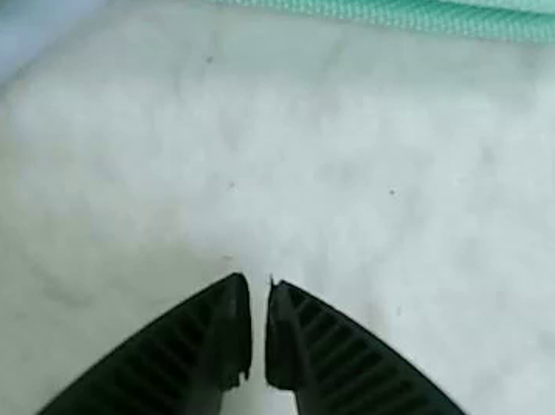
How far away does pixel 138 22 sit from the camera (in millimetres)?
167

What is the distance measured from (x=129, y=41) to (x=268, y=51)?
3.3 centimetres

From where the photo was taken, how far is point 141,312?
162 mm

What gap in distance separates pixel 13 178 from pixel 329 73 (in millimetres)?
78

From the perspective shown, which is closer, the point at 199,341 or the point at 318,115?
the point at 199,341

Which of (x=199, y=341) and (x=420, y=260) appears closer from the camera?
(x=199, y=341)

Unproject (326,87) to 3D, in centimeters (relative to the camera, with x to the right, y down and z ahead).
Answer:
(1.2, -2.9, 16.9)

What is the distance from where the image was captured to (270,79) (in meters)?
0.169

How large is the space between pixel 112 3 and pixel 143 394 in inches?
3.98

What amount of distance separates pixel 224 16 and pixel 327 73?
29 mm

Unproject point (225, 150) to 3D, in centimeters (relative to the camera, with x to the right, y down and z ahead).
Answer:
(-1.2, -1.3, 16.7)

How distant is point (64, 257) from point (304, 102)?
0.219 ft

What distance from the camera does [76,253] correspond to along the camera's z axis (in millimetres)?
162

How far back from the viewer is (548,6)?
0.156 m

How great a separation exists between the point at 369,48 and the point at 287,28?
2.1cm

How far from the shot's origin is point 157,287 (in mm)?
162

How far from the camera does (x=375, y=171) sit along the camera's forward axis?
0.554ft

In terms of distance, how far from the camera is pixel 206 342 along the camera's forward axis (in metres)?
0.120

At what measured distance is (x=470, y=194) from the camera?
171 mm

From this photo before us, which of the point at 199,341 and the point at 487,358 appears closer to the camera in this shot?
the point at 199,341

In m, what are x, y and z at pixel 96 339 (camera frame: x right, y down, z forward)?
(-0.041, 0.030, 0.160)
